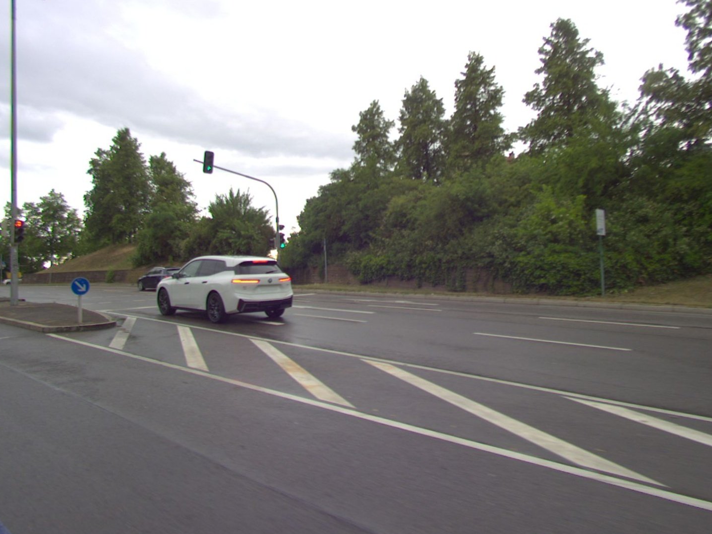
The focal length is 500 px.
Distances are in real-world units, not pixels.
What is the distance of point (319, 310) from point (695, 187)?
1345cm

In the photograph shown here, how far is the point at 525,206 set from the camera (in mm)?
19706

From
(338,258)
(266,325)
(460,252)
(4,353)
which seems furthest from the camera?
(338,258)

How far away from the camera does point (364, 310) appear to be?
51.8 ft

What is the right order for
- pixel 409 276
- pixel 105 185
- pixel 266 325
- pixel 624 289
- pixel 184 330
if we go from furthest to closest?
pixel 105 185
pixel 409 276
pixel 624 289
pixel 266 325
pixel 184 330

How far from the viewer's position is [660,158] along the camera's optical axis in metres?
20.6

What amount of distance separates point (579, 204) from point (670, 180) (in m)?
3.51

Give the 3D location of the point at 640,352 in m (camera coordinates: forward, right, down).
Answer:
(7.77, 4.48, 1.31)

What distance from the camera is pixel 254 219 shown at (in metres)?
39.1

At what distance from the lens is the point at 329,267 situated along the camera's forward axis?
107 feet

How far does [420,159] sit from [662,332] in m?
33.1

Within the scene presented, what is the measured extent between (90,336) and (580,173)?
57.1 feet

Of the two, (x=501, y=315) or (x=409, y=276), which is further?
(x=409, y=276)

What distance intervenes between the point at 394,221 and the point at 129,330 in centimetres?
1596

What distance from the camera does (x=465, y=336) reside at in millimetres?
9908

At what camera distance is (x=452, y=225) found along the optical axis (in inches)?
821

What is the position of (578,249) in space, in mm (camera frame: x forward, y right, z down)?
(16923, 7661, -576)

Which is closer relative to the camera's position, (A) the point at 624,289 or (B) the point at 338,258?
(A) the point at 624,289

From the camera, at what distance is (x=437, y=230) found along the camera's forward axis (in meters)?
21.6

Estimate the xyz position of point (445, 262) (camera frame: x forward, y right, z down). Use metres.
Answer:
(20.64, 3.74, -0.20)

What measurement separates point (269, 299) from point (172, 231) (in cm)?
3427

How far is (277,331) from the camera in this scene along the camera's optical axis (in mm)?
11072

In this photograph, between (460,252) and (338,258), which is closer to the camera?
(460,252)
